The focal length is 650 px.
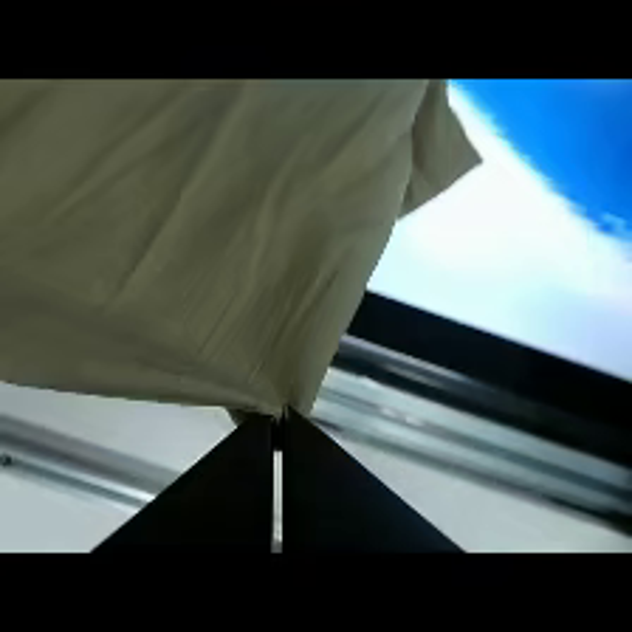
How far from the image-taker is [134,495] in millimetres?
448

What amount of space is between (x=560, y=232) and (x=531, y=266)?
26 millimetres

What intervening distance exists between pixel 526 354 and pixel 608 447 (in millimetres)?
89

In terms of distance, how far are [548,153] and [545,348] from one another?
122mm

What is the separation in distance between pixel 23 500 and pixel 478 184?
14.46 inches

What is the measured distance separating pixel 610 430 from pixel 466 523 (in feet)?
0.38

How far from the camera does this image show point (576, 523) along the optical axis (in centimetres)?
45.5

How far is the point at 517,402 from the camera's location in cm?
43.4

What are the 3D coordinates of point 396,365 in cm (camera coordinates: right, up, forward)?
(8.1, -1.0, 42.8)

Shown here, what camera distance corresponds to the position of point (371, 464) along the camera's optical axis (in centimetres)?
44.2

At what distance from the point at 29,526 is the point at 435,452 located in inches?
11.33

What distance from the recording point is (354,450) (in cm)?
44.0

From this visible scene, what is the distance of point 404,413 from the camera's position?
1.432ft

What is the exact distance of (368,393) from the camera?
0.43 meters

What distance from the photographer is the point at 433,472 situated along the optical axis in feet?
1.46

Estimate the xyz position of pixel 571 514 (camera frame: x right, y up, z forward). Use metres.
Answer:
(0.207, -0.115, 0.453)

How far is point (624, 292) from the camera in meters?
0.41

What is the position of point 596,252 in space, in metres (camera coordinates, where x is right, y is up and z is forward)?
(0.202, 0.062, 0.408)
